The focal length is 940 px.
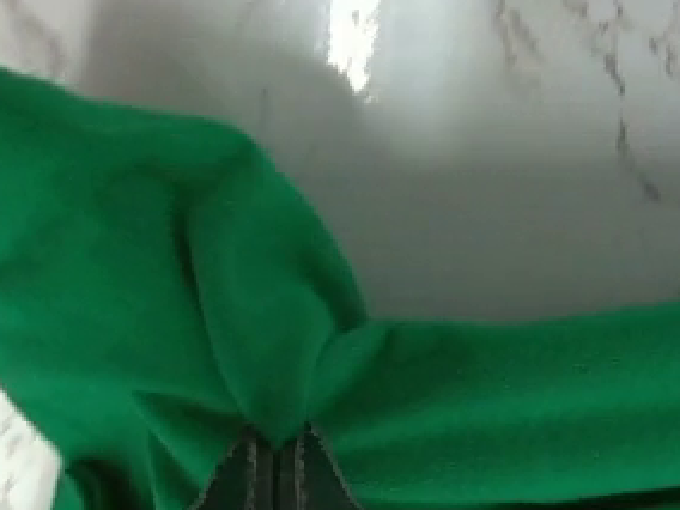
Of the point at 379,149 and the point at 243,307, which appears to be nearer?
the point at 243,307

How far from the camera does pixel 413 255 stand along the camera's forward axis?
198 millimetres

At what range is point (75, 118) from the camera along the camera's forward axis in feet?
0.556

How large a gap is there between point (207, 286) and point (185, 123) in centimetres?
3.2

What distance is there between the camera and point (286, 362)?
158 mm

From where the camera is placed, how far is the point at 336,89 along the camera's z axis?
0.188 meters

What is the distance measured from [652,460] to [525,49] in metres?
0.080

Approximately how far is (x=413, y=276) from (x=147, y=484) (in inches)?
2.84

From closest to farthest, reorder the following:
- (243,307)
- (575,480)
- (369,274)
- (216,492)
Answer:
(216,492) → (243,307) → (575,480) → (369,274)

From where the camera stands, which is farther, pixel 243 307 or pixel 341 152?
pixel 341 152

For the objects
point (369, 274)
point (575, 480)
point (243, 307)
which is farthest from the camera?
point (369, 274)

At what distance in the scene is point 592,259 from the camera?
0.626 feet

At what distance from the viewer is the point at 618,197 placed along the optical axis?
0.607ft

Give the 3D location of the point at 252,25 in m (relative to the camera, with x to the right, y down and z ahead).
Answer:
(-0.017, -0.045, 0.186)

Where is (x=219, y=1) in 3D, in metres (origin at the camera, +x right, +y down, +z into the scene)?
(-0.024, -0.049, 0.186)

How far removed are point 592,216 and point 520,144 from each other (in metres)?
0.020

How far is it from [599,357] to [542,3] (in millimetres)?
65

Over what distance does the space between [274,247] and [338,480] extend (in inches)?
2.38

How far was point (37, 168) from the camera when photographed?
0.170 metres

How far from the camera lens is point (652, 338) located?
6.76 inches

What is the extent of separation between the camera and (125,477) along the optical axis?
0.663 feet

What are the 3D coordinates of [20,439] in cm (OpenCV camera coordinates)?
(-8.4, 4.8, 23.8)
